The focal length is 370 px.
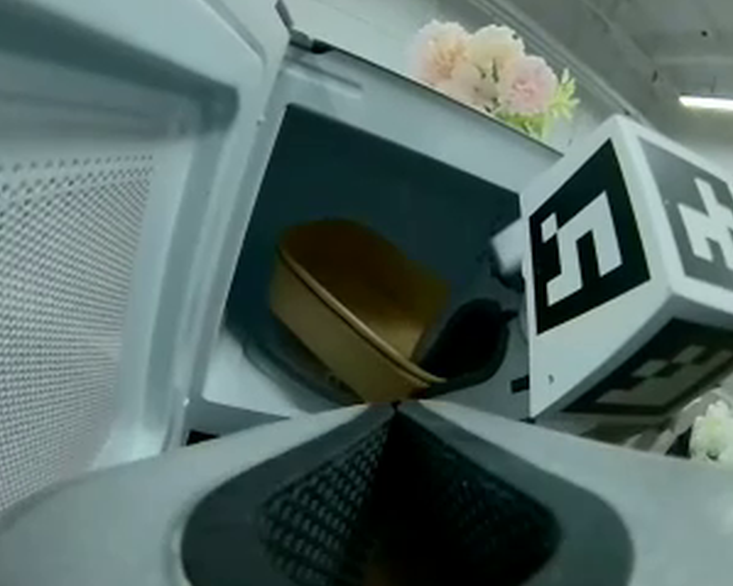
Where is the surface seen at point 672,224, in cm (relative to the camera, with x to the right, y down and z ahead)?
(8.1, -1.5, 7.8)

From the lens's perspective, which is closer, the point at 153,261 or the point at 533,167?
the point at 153,261

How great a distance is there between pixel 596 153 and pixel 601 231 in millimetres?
28

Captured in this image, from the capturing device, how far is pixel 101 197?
0.270 ft

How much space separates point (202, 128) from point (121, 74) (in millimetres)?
51

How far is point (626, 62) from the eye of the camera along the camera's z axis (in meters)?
2.985

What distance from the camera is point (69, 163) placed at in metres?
0.064

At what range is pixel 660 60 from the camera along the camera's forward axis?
9.463 ft

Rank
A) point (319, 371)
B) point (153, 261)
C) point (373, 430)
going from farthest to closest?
point (319, 371), point (153, 261), point (373, 430)

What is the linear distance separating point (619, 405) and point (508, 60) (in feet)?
0.765

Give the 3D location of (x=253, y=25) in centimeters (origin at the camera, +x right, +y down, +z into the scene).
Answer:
(-3.7, -8.0, 9.4)

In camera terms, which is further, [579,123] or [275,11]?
[579,123]

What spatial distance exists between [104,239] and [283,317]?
0.615ft

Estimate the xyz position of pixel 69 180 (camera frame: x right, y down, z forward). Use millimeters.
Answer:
(-64, -21, 67)

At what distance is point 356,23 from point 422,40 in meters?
3.215

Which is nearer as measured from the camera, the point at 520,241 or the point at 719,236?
the point at 719,236

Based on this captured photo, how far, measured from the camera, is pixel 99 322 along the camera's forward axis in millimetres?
104

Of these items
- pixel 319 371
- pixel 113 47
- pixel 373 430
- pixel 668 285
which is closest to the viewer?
pixel 113 47

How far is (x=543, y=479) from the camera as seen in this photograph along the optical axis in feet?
0.227

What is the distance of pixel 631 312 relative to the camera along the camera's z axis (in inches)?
3.21

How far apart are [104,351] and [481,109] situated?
263 millimetres

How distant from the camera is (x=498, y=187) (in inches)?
7.85

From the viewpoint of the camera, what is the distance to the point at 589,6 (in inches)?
96.88
